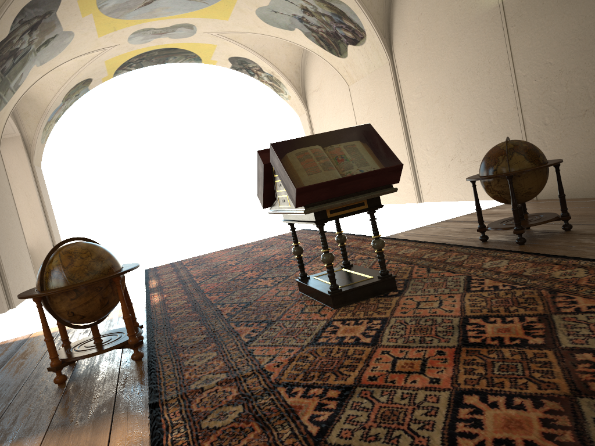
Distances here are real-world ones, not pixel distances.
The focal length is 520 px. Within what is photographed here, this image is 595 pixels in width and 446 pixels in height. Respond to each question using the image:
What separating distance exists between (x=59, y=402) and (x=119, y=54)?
1688 centimetres

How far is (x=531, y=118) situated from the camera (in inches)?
403

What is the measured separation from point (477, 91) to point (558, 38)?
257cm

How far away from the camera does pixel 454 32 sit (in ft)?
39.2

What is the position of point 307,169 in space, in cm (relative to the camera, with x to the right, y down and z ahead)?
(11, -67, 546)

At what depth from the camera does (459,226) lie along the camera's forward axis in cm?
951

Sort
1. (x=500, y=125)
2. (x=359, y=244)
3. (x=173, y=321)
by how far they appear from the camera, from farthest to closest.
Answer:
(x=500, y=125)
(x=359, y=244)
(x=173, y=321)

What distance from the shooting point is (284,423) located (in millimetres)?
3305

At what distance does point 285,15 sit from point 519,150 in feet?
37.5

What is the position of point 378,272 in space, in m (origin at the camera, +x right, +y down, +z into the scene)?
(0.99, 0.47, 6.27)

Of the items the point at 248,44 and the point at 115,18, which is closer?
the point at 115,18

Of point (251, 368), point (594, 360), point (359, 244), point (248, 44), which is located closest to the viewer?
point (594, 360)

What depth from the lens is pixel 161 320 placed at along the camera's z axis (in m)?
7.16

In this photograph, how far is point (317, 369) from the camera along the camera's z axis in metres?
4.09

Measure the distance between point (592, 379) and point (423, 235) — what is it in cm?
651

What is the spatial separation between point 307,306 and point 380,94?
440 inches

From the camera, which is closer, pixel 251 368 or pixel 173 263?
pixel 251 368

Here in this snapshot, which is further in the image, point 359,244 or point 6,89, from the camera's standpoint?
point 6,89

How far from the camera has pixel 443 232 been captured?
9.24m

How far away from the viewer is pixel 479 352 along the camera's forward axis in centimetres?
371

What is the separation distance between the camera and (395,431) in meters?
2.91

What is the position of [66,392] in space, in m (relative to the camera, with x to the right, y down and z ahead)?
(-2.25, 1.55, 5.03)

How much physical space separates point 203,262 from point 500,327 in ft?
30.7
